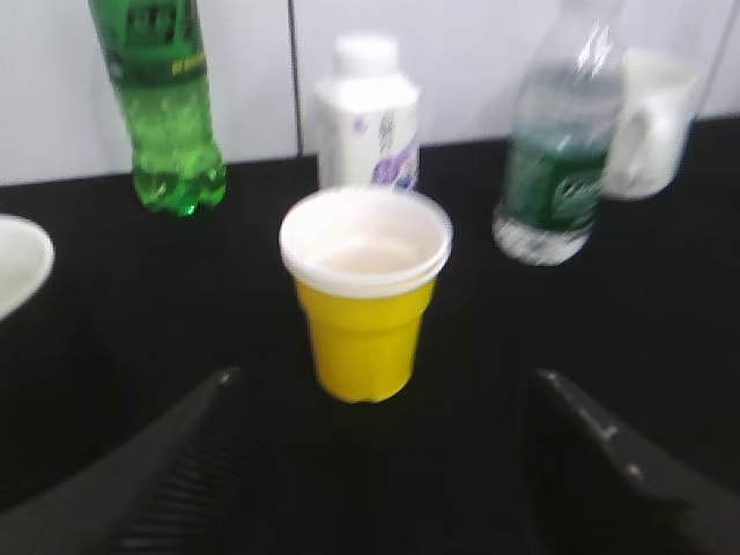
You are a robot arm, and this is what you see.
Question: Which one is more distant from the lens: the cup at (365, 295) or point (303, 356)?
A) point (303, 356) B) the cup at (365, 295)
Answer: A)

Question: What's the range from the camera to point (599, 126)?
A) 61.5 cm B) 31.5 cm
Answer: B)

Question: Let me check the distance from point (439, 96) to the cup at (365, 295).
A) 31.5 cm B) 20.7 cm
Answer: A)

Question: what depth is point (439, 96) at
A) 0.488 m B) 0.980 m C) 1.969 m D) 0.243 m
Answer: A)

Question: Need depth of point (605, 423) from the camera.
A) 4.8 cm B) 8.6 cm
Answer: B)

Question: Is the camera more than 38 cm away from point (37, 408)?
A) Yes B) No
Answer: B)

